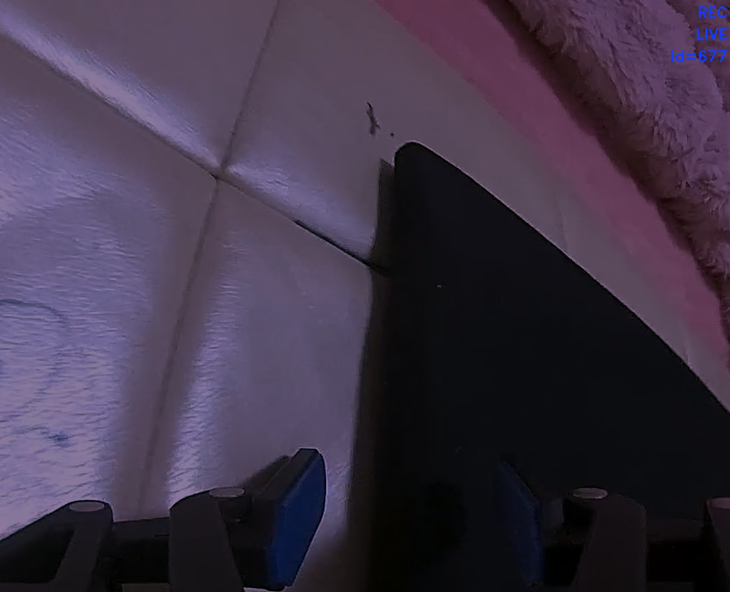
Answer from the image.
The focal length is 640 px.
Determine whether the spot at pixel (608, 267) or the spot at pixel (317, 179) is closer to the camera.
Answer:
spot at pixel (317, 179)
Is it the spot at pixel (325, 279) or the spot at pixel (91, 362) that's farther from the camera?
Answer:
spot at pixel (325, 279)
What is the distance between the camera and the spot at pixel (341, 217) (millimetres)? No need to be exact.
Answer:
218
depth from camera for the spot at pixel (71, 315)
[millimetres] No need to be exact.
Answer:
136
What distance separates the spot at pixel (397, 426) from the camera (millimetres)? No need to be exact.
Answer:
177
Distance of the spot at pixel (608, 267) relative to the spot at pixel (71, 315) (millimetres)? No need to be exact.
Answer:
342
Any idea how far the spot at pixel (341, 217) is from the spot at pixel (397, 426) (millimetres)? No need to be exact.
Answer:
77
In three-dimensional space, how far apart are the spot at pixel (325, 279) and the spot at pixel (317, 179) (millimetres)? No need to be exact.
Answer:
38
